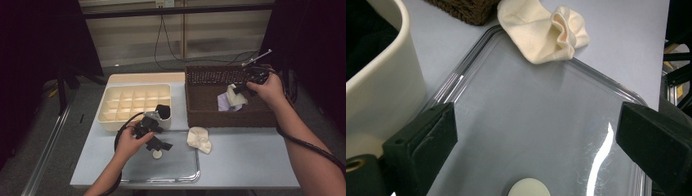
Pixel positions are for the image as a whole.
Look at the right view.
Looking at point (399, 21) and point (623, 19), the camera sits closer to point (399, 21).
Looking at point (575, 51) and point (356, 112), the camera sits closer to point (356, 112).
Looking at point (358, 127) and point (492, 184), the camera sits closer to point (358, 127).
